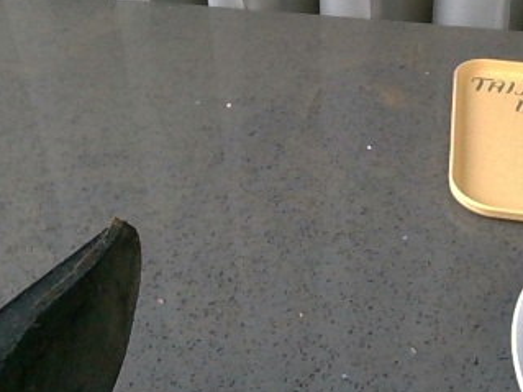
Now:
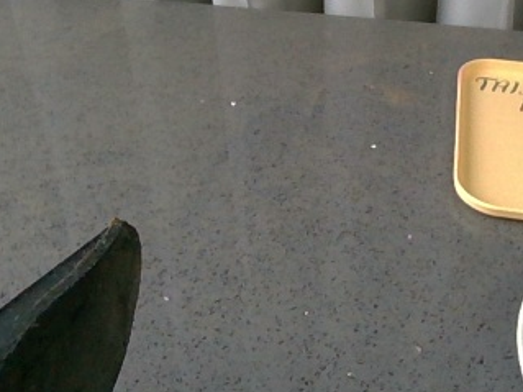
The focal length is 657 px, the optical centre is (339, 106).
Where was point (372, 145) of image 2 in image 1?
[368, 146]
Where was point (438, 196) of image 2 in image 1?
[433, 196]
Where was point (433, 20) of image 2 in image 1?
[429, 20]
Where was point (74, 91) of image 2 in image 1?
[69, 92]
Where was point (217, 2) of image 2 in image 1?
[212, 3]
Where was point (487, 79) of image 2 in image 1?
[483, 79]
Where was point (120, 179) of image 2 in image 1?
[115, 181]
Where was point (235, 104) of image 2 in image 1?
[230, 105]
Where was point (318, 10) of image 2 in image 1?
[314, 11]
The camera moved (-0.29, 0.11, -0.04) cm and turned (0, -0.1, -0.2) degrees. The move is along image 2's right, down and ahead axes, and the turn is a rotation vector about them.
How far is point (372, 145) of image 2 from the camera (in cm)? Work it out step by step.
In image 1: (368, 146)
Lens distortion: small
Without the rotation = (368, 146) rotated by (0, 0.1, 0.2) degrees = (369, 146)
Disparity in x = 369 - 372 = -3 px, too small to triangulate
Estimated depth: about 53.7 cm
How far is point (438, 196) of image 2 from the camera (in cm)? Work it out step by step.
In image 1: (433, 196)
Lens distortion: small
Without the rotation = (433, 196) rotated by (0, 0.1, 0.2) degrees = (434, 196)
Disparity in x = 434 - 438 = -4 px, too small to triangulate
Estimated depth: about 48.3 cm
